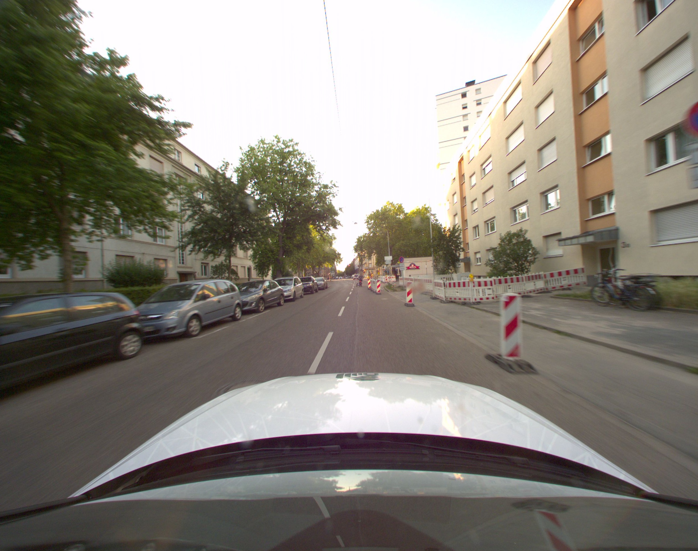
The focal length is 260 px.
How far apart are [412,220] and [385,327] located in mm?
59571

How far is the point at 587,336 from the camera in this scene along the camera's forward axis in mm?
5379

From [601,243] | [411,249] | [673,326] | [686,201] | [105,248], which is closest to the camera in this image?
[673,326]

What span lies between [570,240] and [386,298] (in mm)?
10085

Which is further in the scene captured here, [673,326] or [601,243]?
[601,243]

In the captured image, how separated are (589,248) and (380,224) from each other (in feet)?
146

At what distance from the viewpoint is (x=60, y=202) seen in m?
8.49

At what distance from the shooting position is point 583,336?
17.9ft

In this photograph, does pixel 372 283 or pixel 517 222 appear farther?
pixel 372 283

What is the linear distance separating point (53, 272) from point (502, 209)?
31.1 metres

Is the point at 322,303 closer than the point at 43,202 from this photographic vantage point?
No

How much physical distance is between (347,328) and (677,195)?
41.1 feet

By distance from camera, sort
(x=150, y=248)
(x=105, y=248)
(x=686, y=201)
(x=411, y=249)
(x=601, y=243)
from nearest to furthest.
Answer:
(x=686, y=201)
(x=601, y=243)
(x=105, y=248)
(x=150, y=248)
(x=411, y=249)

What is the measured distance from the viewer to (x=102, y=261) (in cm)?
1816

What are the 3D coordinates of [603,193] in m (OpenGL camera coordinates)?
(12.19, 3.85, -12.73)

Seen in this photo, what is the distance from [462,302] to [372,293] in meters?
10.1

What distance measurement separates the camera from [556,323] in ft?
21.8

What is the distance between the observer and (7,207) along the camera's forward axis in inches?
310

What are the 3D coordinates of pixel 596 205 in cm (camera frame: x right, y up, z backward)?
(1271, 352, -1368)

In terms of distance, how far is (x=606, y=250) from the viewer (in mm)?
13559

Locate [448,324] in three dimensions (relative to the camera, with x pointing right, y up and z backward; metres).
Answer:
(2.81, -1.49, -7.79)

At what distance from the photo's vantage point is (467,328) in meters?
7.13

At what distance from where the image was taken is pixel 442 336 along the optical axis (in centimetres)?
637
